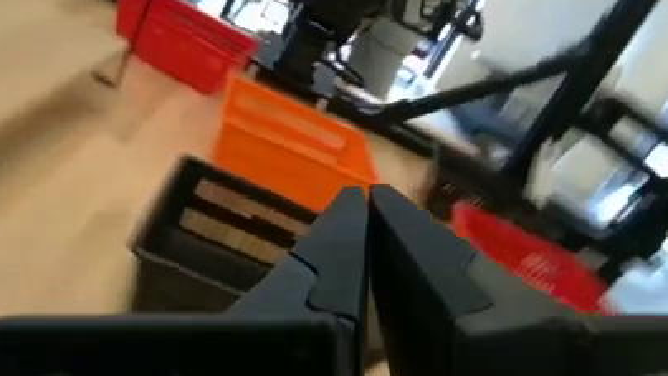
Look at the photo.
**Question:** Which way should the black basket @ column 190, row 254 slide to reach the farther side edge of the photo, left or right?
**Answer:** right

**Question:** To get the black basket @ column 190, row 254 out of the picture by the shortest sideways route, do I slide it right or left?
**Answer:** left

